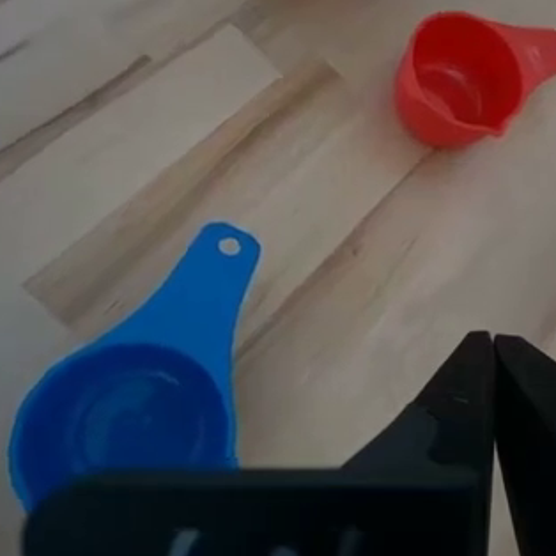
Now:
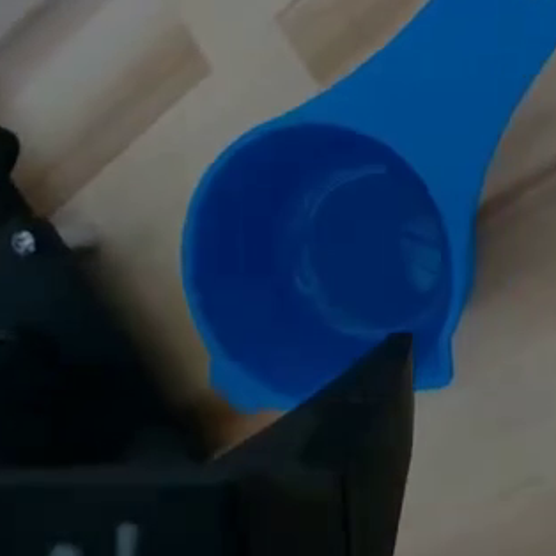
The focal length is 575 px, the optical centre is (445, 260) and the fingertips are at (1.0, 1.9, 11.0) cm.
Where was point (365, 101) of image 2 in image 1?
[153, 325]
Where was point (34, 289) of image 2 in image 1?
out of view
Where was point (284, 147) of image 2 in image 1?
[89, 365]
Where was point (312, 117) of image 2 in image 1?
[119, 340]
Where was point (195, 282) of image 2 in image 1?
[21, 466]
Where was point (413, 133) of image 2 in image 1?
[184, 337]
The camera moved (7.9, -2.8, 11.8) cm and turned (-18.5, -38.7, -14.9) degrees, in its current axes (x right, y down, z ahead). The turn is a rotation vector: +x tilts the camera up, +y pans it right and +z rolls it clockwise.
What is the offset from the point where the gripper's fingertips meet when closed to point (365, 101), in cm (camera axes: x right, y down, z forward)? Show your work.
Match in image 1: (153, 325)
Lens distortion: small
Without the rotation = (153, 325) rotated by (18.5, 38.7, 14.9) degrees = (580, 112)
Shift in x = 580 - 365 = 215 px
Pixels from centre = 580 - 445 = 135 px
Depth = (focal length * move right - pixels from centre * move ahead) / shift = (575 * 7.9 - 135 * 11.8) / 215 = (4542.5 - 1593) / 215 = 2949.5 / 215 = 13.7 cm
Right of the camera = (x - centre x) * depth / focal length = (365 - 445) * 13.7 / 575 = -1.9 cm
Down from the camera = (y - centre y) * depth / focal length = (101 - 260) * 13.7 / 575 = -3.8 cm
From the fingertips = (right, down, depth) - fingertips = (-1.9, -3.8, 13.7) - (1.0, 1.9, 11.0) = (-2.9, -5.7, 2.7) cm
Would closing now pinch that exact spot? no
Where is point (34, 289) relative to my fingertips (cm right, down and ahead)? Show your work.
Match in image 1: out of view, so can't triangulate
Depth by eye ~ 20.3 cm
Right of the camera ~ -14.7 cm
Down from the camera ~ 1.0 cm
From the fingertips = (right, down, depth) - fingertips = (-14.7, 1.0, 20.3) - (1.0, 1.9, 11.0) = (-15.7, -0.9, 9.3) cm
Would closing now pinch that exact spot? no
